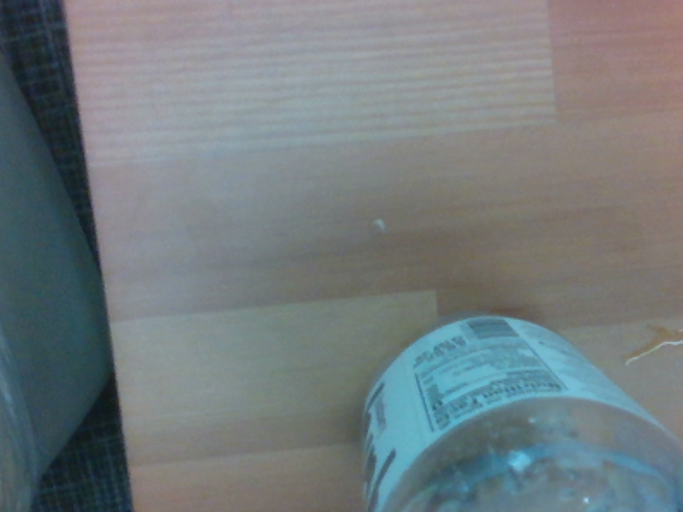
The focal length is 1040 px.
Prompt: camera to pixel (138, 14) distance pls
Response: Somewhere near 29.3 centimeters.

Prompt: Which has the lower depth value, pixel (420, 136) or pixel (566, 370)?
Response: Pixel (566, 370) is nearer the lens.

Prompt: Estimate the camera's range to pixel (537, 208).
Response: It's about 29.7 centimeters away.

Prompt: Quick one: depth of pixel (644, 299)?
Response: I'd estimate 29.9 centimeters.

